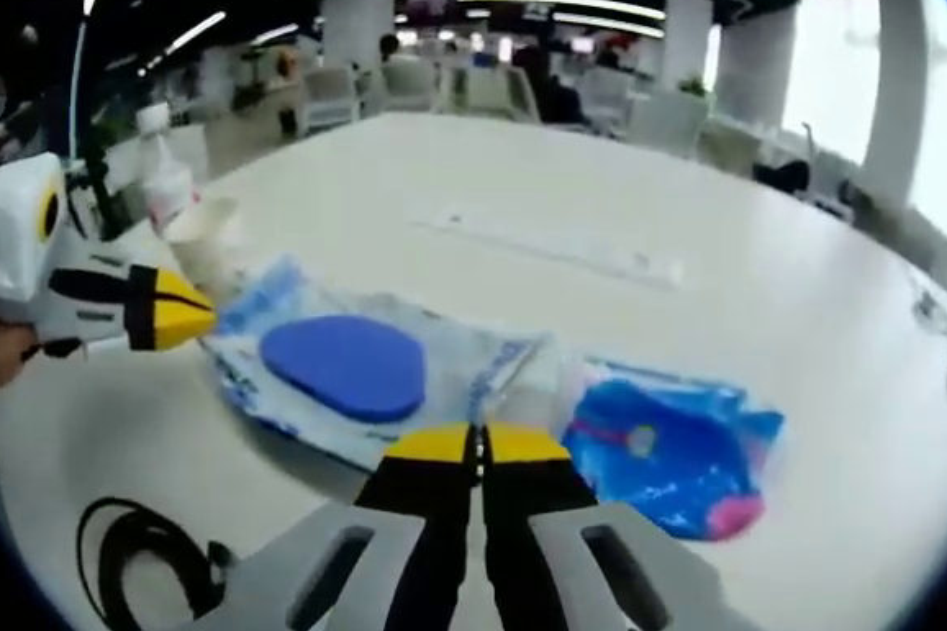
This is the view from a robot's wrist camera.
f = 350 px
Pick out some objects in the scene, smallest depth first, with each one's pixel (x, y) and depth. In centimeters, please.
blue plastic package: [690, 459], 13.5 cm
white paper cup: [207, 240], 18.8 cm
clear plastic ruler: [605, 256], 31.9 cm
white office chair: [672, 122], 175.1 cm
white office chair: [510, 89], 194.9 cm
white office chair: [603, 92], 228.6 cm
white office chair: [330, 97], 244.3 cm
white office chair: [407, 84], 245.8 cm

